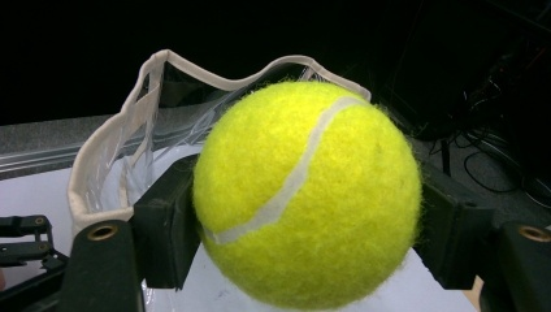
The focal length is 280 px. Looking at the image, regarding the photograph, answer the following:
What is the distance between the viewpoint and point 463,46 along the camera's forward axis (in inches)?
46.94

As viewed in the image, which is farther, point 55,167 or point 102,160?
point 55,167

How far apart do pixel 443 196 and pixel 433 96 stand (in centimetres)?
154.5

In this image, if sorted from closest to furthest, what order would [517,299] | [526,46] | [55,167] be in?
[517,299] < [55,167] < [526,46]

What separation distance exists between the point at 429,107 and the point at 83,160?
5.222ft

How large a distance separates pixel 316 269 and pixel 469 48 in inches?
57.80

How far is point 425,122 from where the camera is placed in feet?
4.938

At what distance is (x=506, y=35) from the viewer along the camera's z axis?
1.096 metres

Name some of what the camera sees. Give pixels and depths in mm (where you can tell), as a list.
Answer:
- held tennis ball (306, 195): 60 mm
- clear plastic bag (122, 161)

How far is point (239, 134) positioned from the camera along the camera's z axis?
0.068 meters

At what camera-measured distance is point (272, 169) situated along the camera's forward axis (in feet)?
0.203

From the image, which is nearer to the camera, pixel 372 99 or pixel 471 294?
pixel 471 294

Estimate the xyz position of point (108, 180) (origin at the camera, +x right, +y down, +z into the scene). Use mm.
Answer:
(-223, 33, 376)

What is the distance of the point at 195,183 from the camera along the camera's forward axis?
77 mm

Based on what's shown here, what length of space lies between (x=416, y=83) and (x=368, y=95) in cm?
126.8

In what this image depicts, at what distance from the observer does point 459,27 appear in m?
1.156

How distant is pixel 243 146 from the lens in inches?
2.60

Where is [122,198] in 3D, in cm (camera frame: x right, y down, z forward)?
(-19.2, 5.4, 35.4)
